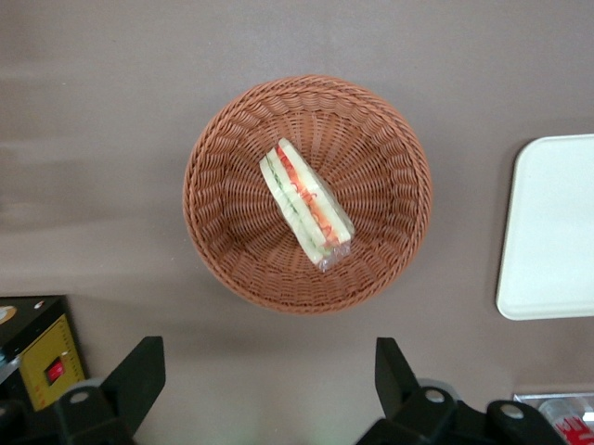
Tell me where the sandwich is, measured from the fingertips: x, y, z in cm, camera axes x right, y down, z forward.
(1.9, -7.6, 21.9)

